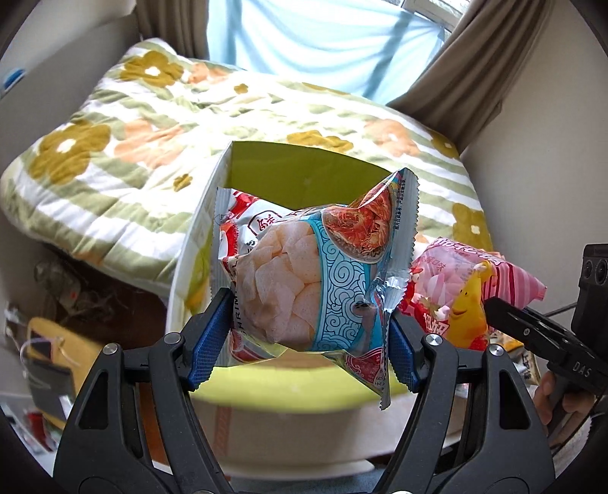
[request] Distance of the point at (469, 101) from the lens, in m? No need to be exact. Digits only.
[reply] 0.96
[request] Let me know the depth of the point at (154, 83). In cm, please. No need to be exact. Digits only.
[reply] 63
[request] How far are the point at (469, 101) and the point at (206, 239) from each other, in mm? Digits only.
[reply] 1525
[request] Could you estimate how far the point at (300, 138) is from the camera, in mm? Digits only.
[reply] 762
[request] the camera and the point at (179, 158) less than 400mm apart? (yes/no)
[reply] No.
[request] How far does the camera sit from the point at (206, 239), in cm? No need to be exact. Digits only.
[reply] 24
